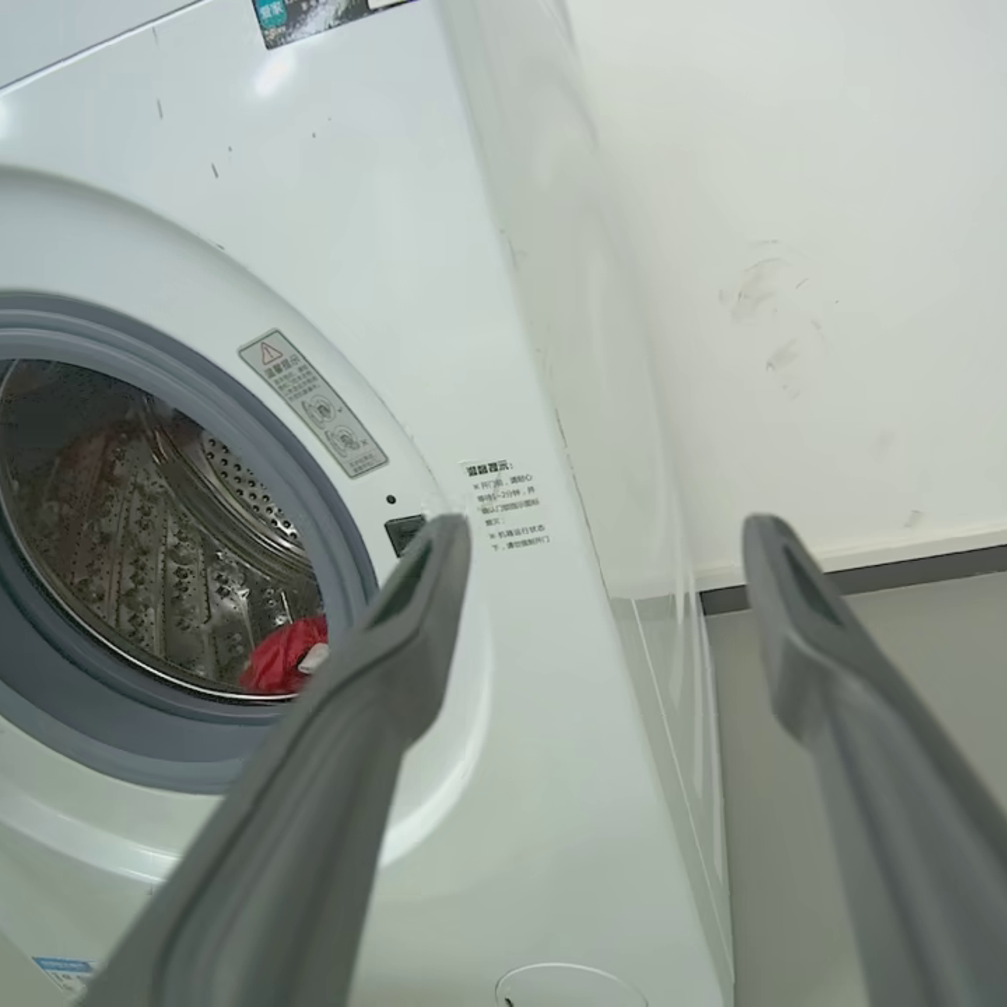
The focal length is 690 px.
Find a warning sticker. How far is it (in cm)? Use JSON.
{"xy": [273, 354], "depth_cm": 33.3}
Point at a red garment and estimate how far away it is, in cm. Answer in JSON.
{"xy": [273, 676], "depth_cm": 60.1}
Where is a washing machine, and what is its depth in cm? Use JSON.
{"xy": [174, 309], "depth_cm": 32.8}
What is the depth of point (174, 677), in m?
0.56
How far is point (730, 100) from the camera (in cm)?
79.2
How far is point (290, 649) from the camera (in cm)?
61.4
